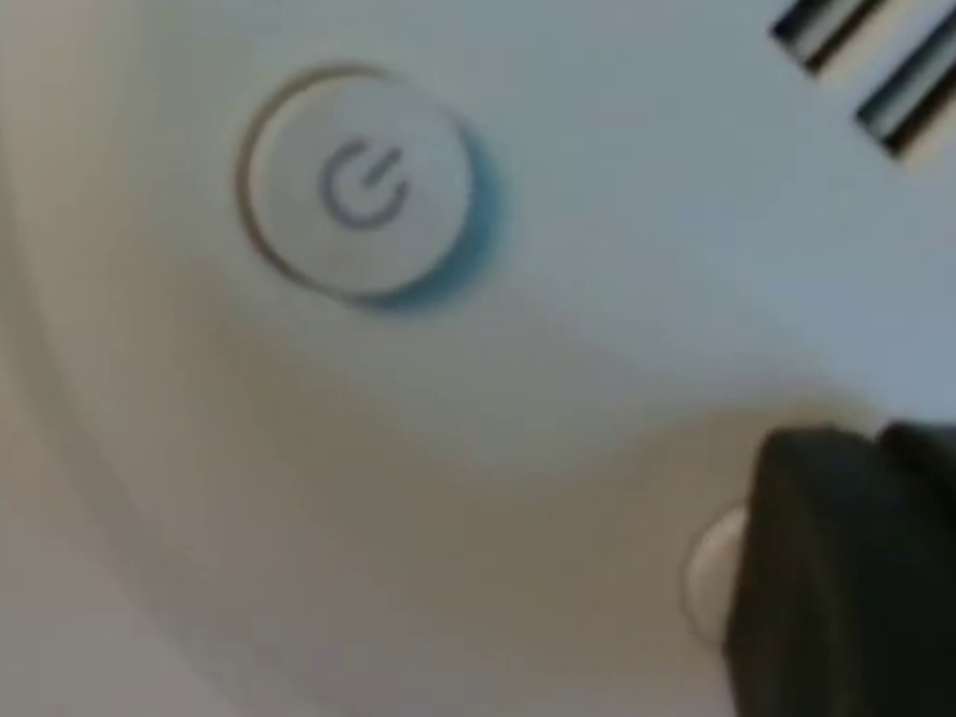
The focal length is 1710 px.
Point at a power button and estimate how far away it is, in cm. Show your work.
Location: (358, 186)
Endpoints: (254, 140), (467, 231)
Span in pixels = √((467 - 254)² + (231 - 140)²) = 232 px
Real span ≈ 1.5 cm
Depth = focal length · real span / span in pixels = 1710 · 1.5 / 232 = 11.1 cm
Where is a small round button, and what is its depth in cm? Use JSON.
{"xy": [707, 577], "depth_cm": 11.7}
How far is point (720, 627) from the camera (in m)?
0.117
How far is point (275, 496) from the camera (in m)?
0.115
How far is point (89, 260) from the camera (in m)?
0.112
